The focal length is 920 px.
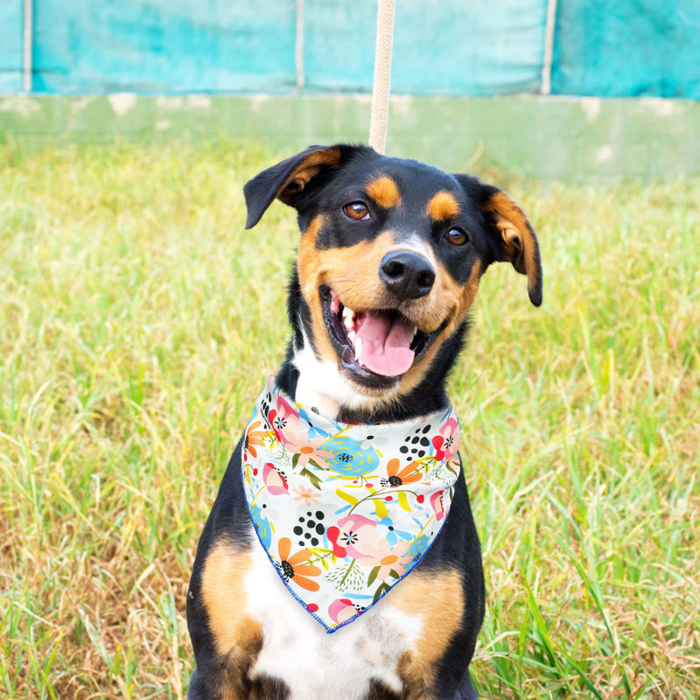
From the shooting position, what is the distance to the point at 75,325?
13.8 feet

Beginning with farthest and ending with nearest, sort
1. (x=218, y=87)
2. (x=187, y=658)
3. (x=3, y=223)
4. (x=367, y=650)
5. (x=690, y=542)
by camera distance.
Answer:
(x=218, y=87) → (x=3, y=223) → (x=690, y=542) → (x=187, y=658) → (x=367, y=650)

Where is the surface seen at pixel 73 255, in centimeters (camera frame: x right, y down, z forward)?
(-164, -56, 549)

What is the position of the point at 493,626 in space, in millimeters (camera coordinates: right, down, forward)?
(420, 806, 2699)

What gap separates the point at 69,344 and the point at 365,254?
2.37m

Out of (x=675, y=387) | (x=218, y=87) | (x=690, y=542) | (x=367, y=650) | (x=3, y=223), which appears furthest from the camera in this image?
(x=218, y=87)

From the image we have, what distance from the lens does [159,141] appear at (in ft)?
30.2

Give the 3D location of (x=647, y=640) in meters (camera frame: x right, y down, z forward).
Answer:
(0.83, 0.81, 2.58)

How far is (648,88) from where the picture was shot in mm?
9242

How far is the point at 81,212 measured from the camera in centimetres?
679

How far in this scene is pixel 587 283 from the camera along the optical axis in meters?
4.85

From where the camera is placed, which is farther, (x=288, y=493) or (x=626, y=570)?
(x=626, y=570)

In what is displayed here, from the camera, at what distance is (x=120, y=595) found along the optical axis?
2941mm

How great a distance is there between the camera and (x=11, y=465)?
319 cm

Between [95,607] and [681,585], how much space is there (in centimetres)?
179

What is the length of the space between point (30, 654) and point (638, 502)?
2034 millimetres

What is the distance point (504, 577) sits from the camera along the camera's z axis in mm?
2828

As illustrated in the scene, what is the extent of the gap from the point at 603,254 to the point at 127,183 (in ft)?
12.7

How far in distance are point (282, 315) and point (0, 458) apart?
174 cm

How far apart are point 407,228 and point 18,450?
5.87 ft

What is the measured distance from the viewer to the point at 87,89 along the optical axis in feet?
30.5

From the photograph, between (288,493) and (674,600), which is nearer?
(288,493)

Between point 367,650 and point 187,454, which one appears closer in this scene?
point 367,650
